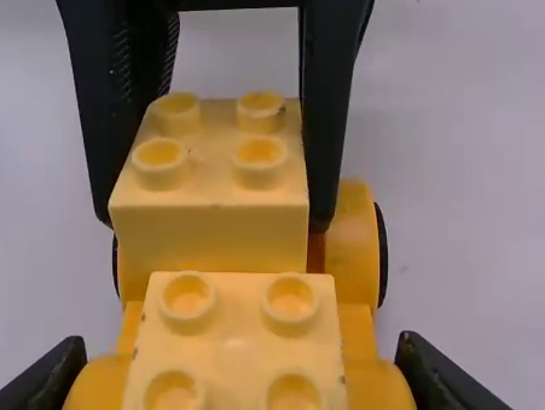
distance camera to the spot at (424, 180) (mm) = 158
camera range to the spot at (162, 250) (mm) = 83
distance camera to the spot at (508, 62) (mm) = 211
